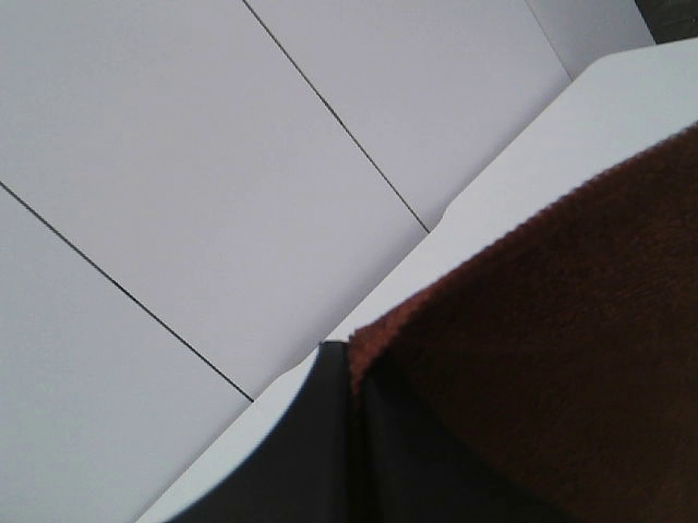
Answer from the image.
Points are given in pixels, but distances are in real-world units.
I'm wondering how far the spot at column 456, row 51 is from the spot at column 340, row 355.
Roughly 841 mm.
How far from the camera would you say the spot at column 582, row 149 is?
Roughly 752 mm.
Who's farther from the camera here, the spot at column 307, row 429 or the spot at column 161, row 168?
The spot at column 161, row 168.
